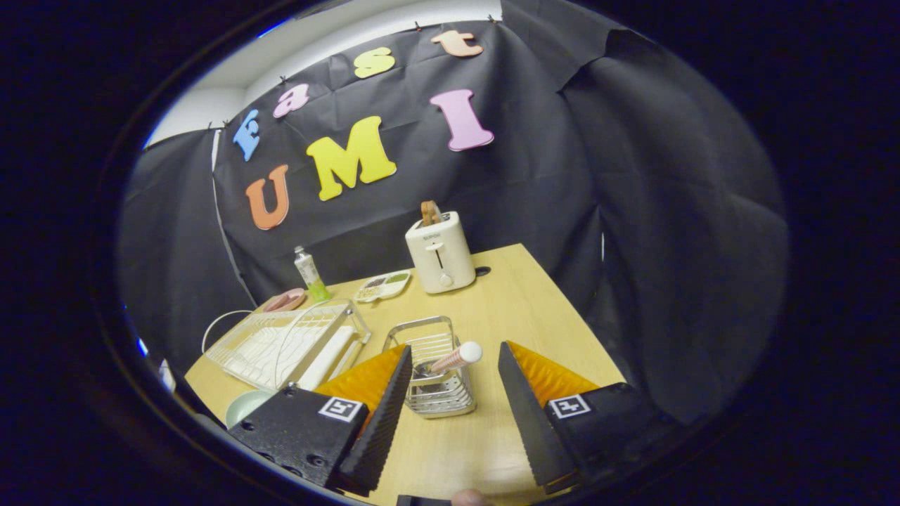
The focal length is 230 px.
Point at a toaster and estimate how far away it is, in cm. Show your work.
Pixel: (441, 251)
Endpoints: (412, 260), (467, 242)
Apparent size = sqrt((467 - 412)^2 + (260 - 242)^2) = 58 px
Actual size ≈ 12.4 cm
Distance = focal length * actual size / apparent size = 230 * 12.4 / 58 = 49.2 cm
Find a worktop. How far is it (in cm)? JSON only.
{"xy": [492, 295], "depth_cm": 43.6}
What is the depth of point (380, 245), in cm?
79.5
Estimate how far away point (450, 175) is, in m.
0.702
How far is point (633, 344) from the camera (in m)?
0.600
